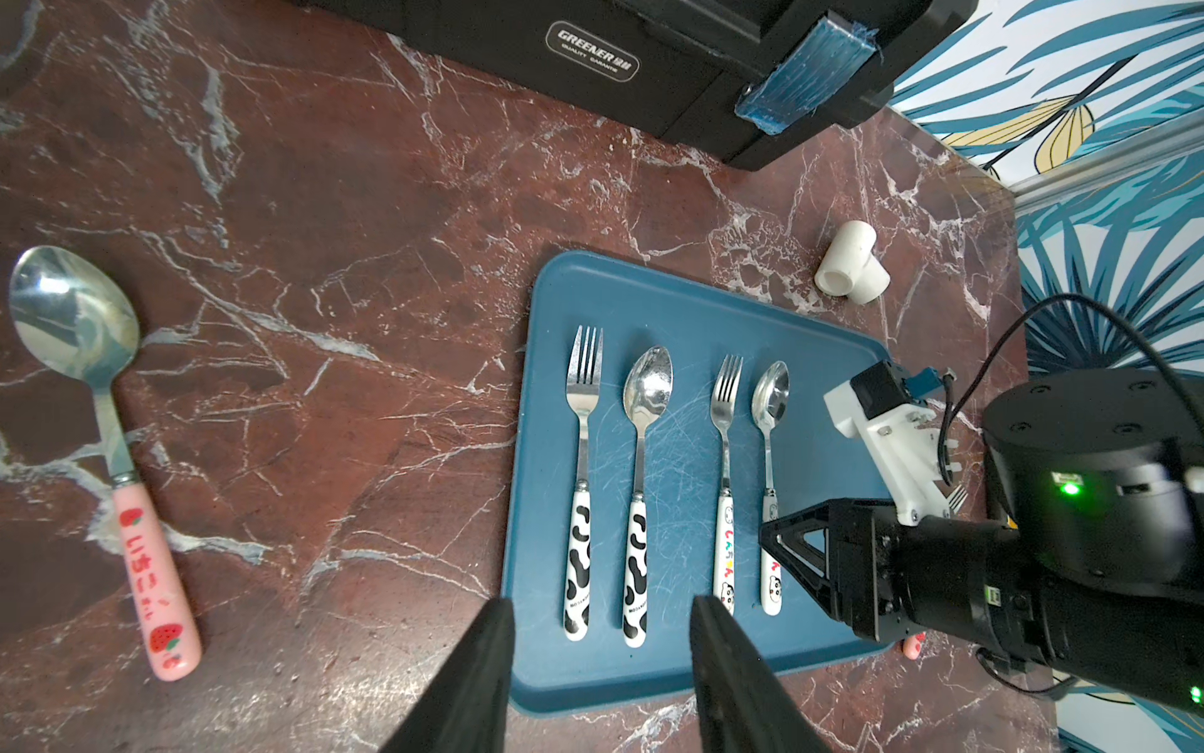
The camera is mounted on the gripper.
Is it false that the pink strawberry handle sits left of the photo's centre?
no

Is a small leftward camera yaw a good way to centre the pink strawberry handle?
yes

